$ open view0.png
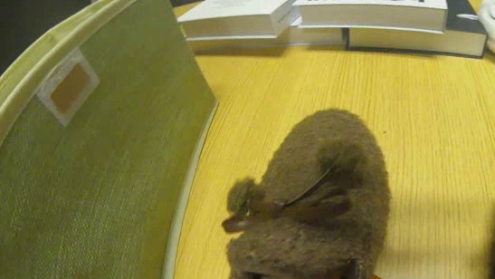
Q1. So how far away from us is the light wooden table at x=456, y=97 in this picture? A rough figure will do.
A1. 22 centimetres

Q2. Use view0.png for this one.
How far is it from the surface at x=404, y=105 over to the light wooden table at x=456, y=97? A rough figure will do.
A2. 5 centimetres

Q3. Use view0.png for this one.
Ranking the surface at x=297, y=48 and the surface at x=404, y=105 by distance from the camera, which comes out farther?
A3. the surface at x=297, y=48

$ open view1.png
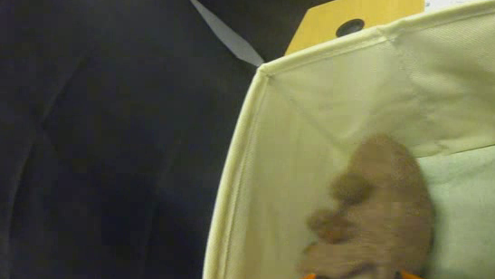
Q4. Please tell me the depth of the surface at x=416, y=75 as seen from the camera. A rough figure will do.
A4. 16 centimetres

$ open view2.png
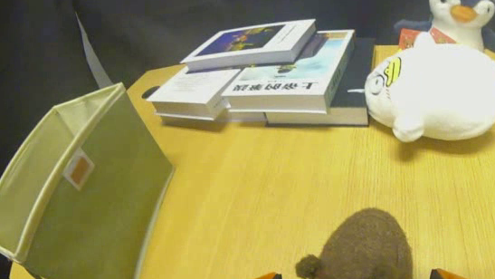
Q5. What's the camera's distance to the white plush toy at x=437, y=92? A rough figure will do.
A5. 29 centimetres

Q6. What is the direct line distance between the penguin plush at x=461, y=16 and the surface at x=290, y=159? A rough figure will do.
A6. 34 centimetres

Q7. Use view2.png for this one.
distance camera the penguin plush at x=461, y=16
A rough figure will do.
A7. 30 centimetres

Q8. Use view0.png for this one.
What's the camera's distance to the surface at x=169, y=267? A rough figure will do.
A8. 21 centimetres

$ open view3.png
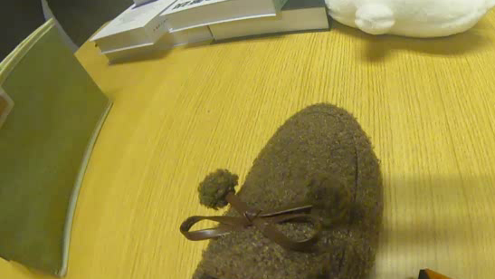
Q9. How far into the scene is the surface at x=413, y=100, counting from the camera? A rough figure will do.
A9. 22 centimetres

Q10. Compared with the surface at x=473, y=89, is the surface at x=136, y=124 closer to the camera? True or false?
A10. false

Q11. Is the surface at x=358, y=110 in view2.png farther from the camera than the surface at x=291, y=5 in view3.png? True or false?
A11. true

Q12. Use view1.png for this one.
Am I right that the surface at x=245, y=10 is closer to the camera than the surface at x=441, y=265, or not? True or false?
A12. false

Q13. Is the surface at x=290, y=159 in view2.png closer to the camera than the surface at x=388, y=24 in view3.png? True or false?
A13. false

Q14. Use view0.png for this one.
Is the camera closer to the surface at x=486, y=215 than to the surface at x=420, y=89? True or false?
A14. true

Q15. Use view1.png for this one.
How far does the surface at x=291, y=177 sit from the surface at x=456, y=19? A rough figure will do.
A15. 15 centimetres

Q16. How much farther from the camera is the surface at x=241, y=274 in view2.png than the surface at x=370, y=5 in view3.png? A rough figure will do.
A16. 4 centimetres

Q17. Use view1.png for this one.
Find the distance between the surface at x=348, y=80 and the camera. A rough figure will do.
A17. 18 centimetres

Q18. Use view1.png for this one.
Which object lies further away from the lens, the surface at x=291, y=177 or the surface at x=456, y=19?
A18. the surface at x=291, y=177

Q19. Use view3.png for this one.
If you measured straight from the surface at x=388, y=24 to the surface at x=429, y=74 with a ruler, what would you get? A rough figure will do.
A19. 7 centimetres

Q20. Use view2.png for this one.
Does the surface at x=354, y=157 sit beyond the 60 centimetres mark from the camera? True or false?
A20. false

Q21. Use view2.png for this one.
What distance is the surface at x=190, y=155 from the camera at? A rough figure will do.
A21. 49 centimetres

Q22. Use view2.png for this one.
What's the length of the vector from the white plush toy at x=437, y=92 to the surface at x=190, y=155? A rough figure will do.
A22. 38 centimetres

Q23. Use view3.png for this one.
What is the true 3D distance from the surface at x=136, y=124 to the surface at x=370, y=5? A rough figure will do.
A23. 30 centimetres

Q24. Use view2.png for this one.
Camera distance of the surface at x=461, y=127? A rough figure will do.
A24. 28 centimetres

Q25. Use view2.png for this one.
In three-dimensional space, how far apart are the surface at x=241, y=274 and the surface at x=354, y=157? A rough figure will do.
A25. 21 centimetres

